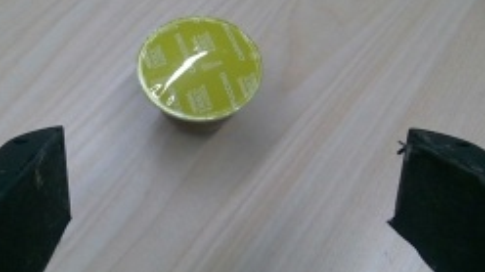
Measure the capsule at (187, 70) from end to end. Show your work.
Physical size ≈ 5.2 cm
Edges: (137, 70), (261, 70)
Size in the image = 261 - 137 = 124 px
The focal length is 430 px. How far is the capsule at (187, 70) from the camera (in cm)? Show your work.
Depth = focal length * physical size / size in the image = 430 * 5.2 / 124 = 18.0 cm
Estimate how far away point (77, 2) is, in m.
0.244
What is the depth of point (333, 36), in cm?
23.4
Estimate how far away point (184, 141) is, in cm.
20.3
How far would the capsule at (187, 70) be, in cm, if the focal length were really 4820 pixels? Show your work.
Depth = focal length * physical size / size in the image = 4820 * 5.2 / 124 = 202.1 cm
